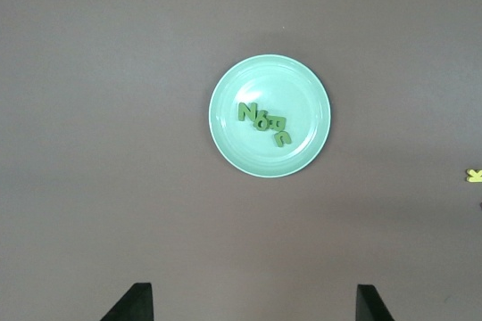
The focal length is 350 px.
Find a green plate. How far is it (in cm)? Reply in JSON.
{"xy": [276, 84], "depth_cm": 57.4}
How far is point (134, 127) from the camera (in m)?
0.602
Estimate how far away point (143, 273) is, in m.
0.654
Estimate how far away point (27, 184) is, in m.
0.628
